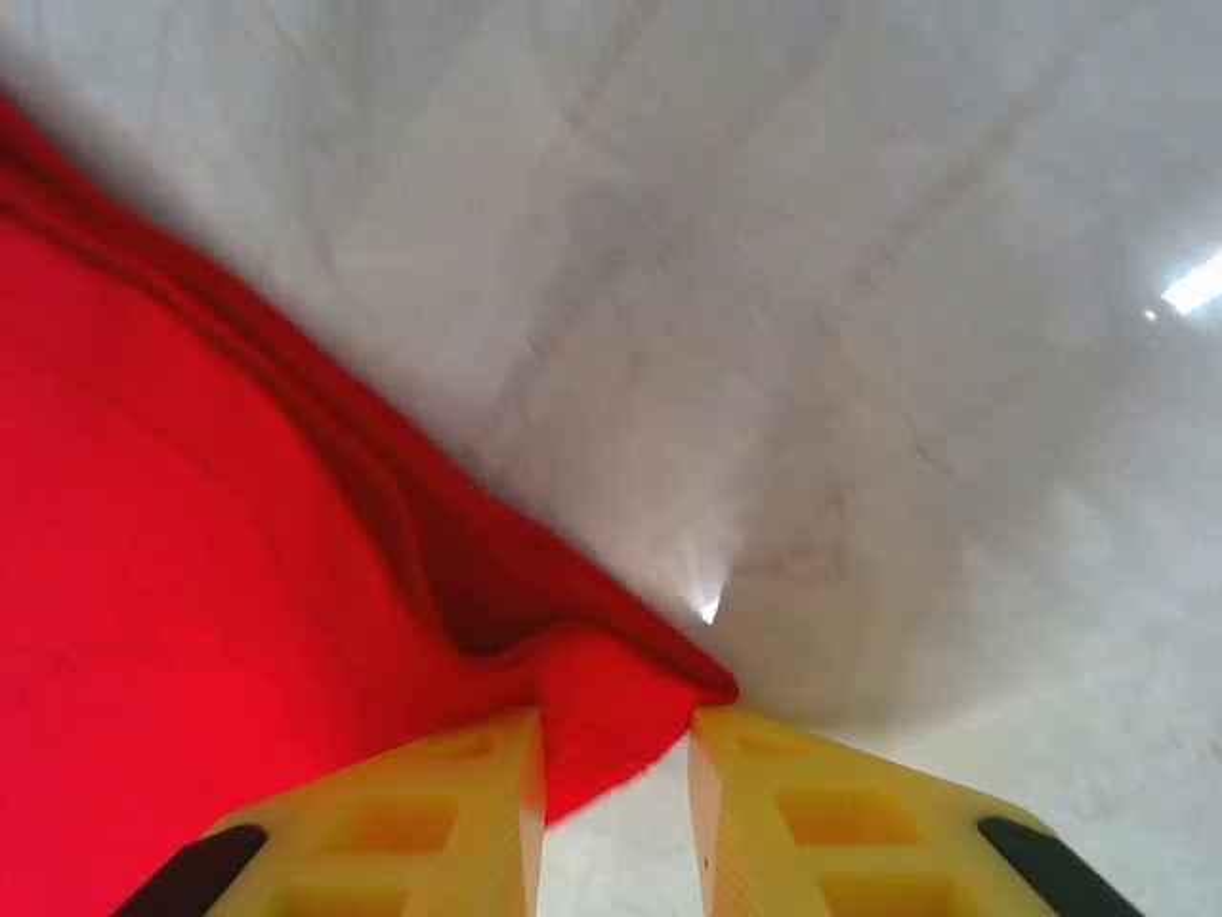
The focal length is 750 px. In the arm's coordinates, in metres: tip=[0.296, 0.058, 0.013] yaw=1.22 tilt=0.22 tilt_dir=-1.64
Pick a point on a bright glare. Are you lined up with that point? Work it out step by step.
Bright glare: at (1194, 287)
Where the gripper would land: (614, 744)
Offset right in the image ≈ 0.045 m
Offset up in the image ≈ 0.059 m
Image right, in the arm's axes = (cos(yaw), sin(yaw)) = (cos(1.22), sin(1.22)) = (0.344, 0.939)
Image up, in the arm's axes = (-sin(yaw), cos(yaw)) = (-0.939, 0.344)
Move = offset right × image right + offset up × image up = 0.045 × (0.344, 0.939) + 0.059 × (-0.939, 0.344) = (-0.040, 0.063) m
Target = tip + move = (0.296, 0.058) + (-0.040, 0.063) = (0.256, 0.121) m
Length of the move = √((-0.040)² + 0.063²) = 0.075 m
Lined up (within 0.02 m)? 0.075 ≥ 0.02, so no
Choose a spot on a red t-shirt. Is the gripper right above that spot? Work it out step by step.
Red t-shirt: at (191, 574)
Where the gripper would land: (614, 744)
Offset right in the image ≈ -0.051 m
Offset up in the image ≈ 0.021 m
Image right, in the arm's axes = (cos(yaw), sin(yaw)) = (cos(1.22), sin(1.22)) = (0.344, 0.939)
Image up, in the arm's axes = (-sin(yaw), cos(yaw)) = (-0.939, 0.344)
Move = offset right × image right + offset up × image up = -0.051 × (0.344, 0.939) + 0.021 × (-0.939, 0.344) = (-0.037, -0.041) m
Target = tip + move = (0.296, 0.058) + (-0.037, -0.041) = (0.259, 0.017) m
Length of the move = √((-0.037)² + (-0.041)²) = 0.055 m
Lined up (within 0.02 m)? 0.055 ≥ 0.02, so no
